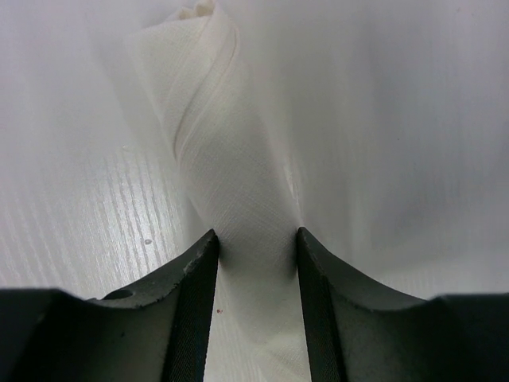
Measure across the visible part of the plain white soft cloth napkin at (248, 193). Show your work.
Real size ≈ 4.5 cm
Endpoints: (198, 212), (284, 180)
Size in pixels = sqrt((284 - 198)^2 + (212 - 180)^2) = 92 px
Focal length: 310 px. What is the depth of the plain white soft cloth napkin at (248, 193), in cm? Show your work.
Distance from the camera = focal length * real size / size in pixels = 310 * 4.5 / 92 = 15.2 cm
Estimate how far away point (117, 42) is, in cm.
13.7
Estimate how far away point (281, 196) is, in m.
0.152
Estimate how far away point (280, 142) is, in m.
0.156
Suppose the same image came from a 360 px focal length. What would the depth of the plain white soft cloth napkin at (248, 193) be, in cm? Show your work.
Distance from the camera = focal length * real size / size in pixels = 360 * 4.5 / 92 = 17.6 cm
